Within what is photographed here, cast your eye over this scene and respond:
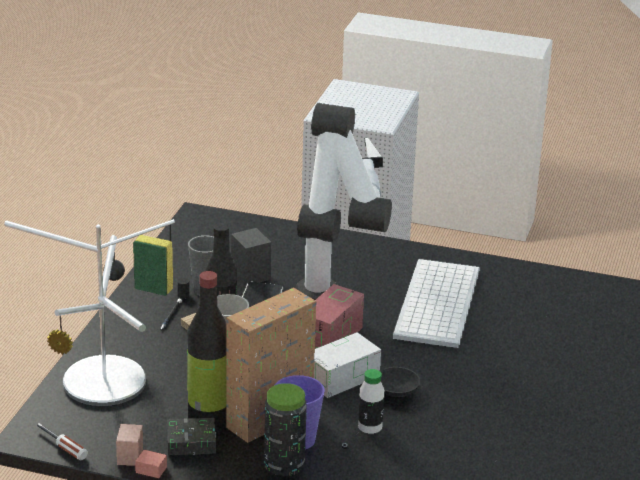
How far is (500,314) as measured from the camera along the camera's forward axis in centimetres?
340.9

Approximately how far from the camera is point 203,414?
3025mm

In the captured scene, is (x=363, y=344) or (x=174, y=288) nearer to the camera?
(x=363, y=344)

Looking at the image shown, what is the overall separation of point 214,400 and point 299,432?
20.1 centimetres

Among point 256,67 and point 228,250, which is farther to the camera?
point 256,67

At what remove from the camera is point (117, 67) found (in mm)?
6383

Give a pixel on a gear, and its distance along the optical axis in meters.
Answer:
[59, 341], 3.007 meters

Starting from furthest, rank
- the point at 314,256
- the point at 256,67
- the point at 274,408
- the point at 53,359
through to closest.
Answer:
the point at 256,67 → the point at 53,359 → the point at 314,256 → the point at 274,408

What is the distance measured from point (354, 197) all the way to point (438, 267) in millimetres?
326

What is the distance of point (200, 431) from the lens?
2.989 metres

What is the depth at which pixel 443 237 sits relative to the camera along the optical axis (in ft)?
17.443

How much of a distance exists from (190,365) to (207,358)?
0.044m

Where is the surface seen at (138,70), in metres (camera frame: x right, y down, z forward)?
(-0.683, -0.638, 6.364)

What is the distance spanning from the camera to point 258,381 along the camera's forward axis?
296.2 cm

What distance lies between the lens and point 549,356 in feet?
10.761

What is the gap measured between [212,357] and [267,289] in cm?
50.5

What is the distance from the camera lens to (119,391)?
10.213 feet

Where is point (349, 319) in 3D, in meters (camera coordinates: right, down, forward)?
(0.057, 0.154, 3.283)
